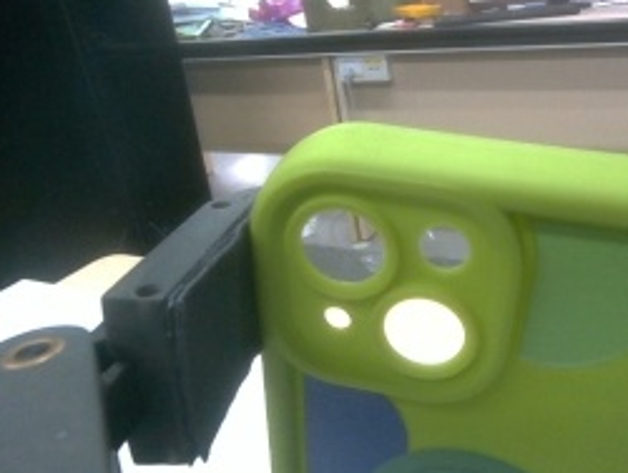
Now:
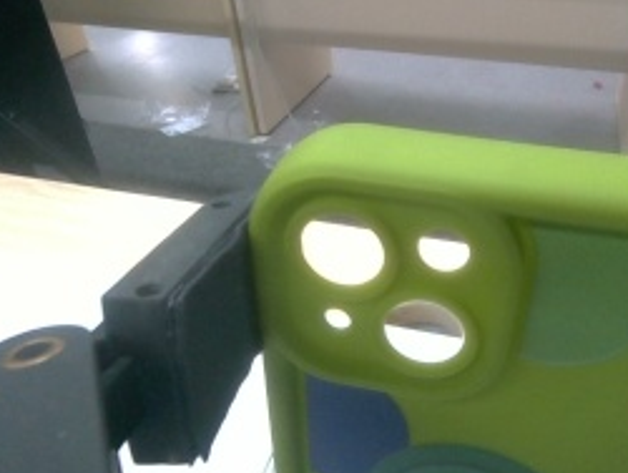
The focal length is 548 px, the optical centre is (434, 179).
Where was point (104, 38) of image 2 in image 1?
[226, 163]
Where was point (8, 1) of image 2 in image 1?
[175, 137]
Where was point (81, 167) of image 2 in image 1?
hidden
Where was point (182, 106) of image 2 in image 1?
hidden
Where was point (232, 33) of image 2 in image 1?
hidden
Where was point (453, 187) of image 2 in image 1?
moved
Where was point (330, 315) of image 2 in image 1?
moved
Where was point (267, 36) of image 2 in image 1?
hidden
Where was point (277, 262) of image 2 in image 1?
on the gripper
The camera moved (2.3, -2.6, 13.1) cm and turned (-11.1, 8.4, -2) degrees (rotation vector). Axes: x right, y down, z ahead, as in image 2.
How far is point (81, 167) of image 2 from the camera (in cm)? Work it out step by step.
Match in image 1: hidden, so can't triangulate
Depth ≈ 132.6 cm
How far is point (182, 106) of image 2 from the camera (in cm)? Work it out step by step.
Match in image 1: hidden, so can't triangulate
Depth ≈ 193.0 cm
